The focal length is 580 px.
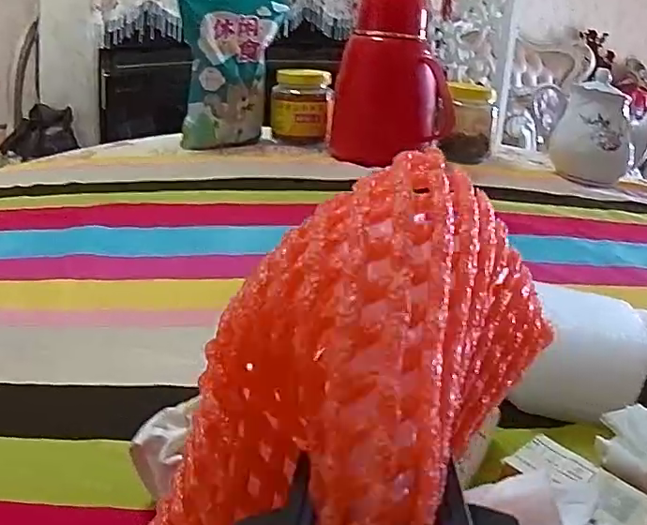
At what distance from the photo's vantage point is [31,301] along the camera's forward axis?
0.364m

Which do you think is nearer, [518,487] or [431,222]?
[431,222]

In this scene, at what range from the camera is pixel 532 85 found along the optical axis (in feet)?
10.217

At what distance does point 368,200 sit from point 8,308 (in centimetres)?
32.7

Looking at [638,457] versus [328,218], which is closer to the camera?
[328,218]

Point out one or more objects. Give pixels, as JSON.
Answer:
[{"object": "orange foam net", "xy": [369, 357]}]

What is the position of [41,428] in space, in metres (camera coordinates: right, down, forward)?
(-0.138, 0.076, 0.247)

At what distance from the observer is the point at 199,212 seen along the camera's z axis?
1.769ft

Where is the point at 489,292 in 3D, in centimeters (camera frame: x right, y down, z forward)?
(3.6, 0.6, 12.2)

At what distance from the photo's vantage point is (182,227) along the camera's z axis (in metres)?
0.502

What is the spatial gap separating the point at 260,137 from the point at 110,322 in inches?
21.62

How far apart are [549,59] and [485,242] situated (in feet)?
11.803

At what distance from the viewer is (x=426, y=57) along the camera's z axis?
709mm

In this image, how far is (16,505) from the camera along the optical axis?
0.201 metres

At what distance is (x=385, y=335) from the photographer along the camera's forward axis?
0.098m

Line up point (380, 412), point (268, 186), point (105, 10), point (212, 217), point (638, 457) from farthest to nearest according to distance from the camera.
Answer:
point (105, 10)
point (268, 186)
point (212, 217)
point (638, 457)
point (380, 412)

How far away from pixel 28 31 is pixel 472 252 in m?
2.806

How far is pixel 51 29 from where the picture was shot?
225.8cm
